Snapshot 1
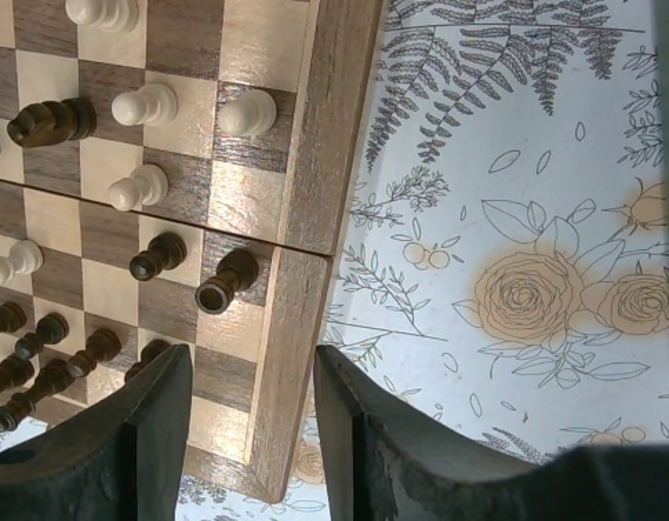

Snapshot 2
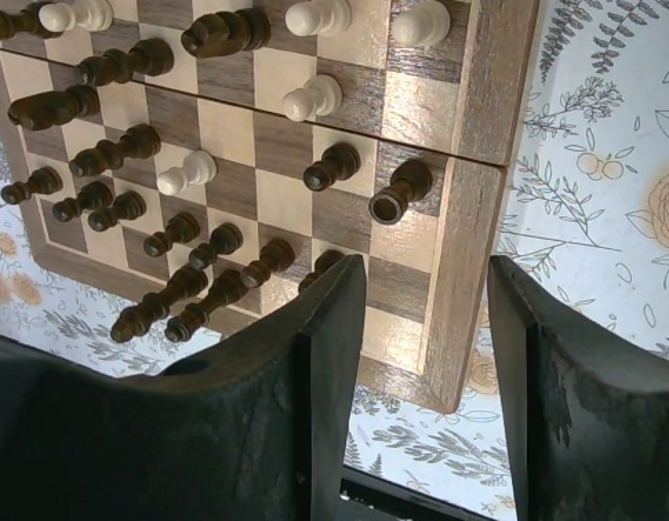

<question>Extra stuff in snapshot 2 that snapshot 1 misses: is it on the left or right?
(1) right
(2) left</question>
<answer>2</answer>
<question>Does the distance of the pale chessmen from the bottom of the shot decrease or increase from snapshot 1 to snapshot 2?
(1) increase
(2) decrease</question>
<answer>1</answer>
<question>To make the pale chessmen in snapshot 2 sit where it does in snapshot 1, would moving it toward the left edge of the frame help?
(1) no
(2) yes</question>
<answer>2</answer>
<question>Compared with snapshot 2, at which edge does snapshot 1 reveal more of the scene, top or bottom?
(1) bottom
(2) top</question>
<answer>2</answer>
